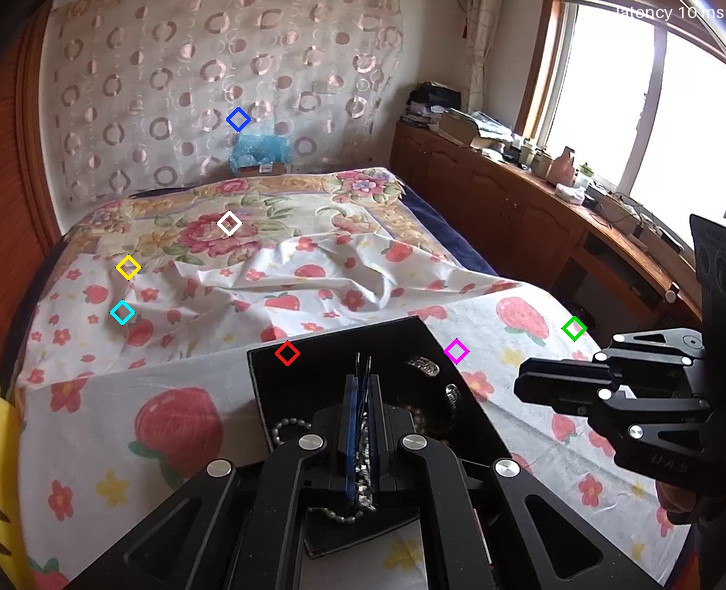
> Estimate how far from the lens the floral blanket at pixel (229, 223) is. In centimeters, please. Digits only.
90.5
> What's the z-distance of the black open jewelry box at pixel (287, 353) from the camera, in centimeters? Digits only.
18.3
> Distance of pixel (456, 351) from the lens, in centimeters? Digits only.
27.5
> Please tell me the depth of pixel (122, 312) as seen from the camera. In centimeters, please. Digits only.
51.5
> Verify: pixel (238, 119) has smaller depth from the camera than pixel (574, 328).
nope
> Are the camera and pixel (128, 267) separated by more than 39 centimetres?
yep
